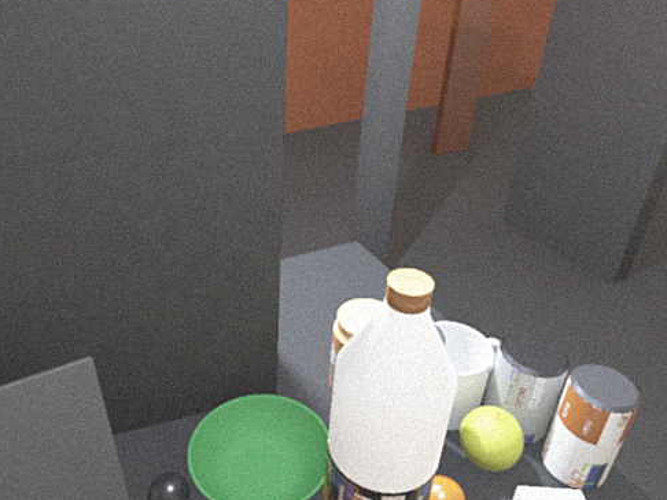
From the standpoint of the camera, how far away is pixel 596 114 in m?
2.043

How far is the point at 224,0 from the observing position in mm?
450

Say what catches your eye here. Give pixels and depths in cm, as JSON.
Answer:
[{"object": "bowl", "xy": [258, 455], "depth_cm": 62.5}, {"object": "can", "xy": [589, 426], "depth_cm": 58.1}, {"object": "ball", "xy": [168, 495], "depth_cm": 54.2}, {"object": "bottle", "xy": [386, 429], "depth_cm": 39.3}]

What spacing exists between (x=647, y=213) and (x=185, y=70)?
196.7 cm

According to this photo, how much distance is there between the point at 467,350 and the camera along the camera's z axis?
718 mm

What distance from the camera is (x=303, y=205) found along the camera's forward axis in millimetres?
2516

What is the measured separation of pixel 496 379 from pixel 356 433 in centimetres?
30.0

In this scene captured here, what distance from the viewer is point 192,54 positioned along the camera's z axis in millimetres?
462

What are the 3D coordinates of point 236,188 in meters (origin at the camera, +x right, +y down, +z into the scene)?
(-0.092, -0.058, 0.541)

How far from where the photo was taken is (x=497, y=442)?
1.985ft

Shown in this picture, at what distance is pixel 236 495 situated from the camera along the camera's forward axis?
0.583 m

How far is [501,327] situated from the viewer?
188.4 centimetres

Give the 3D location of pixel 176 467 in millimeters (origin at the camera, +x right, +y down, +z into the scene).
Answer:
(-166, 229, 609)
